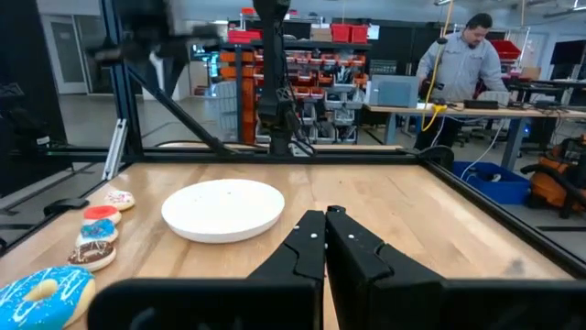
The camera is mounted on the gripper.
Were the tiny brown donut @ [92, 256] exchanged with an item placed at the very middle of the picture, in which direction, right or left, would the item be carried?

left

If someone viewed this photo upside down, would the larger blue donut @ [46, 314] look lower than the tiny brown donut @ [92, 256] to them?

no

